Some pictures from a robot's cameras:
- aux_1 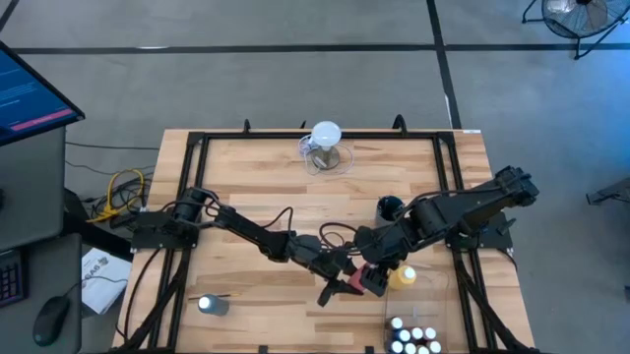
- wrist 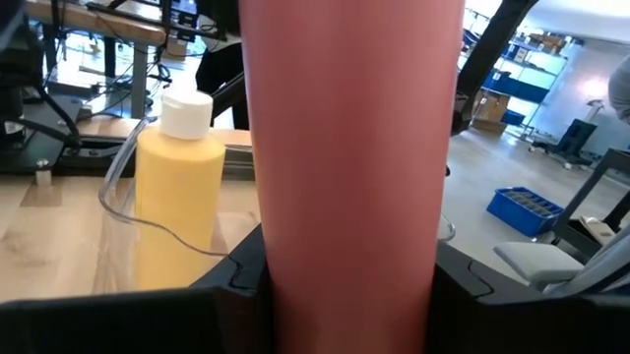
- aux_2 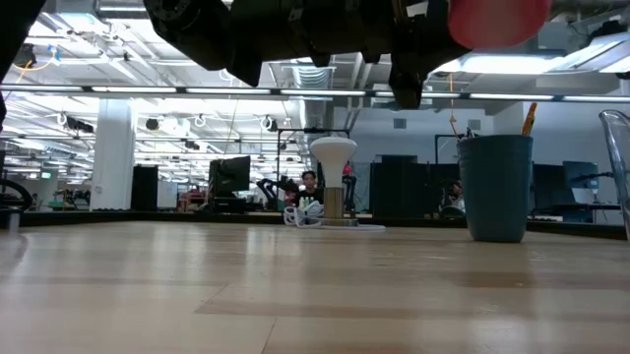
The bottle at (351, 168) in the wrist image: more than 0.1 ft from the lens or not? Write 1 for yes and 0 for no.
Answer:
1
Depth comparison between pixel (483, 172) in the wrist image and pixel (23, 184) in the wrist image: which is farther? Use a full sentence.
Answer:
In terms of distance to the camera, between pixel (483, 172) in the wrist image and pixel (23, 184) in the wrist image the larger belongs to pixel (483, 172) in the wrist image.
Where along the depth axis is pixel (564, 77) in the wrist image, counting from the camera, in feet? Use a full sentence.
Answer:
Pixel (564, 77) in the wrist image is at a depth of 16 ft.
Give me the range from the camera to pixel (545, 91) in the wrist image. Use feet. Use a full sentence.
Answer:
Pixel (545, 91) in the wrist image is at a depth of 16 ft.
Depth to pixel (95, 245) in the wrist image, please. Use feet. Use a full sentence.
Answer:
Pixel (95, 245) in the wrist image is at a depth of 1 ft.
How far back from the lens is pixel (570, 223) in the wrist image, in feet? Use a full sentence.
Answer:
The camera sees pixel (570, 223) in the wrist image at a depth of 8 ft.
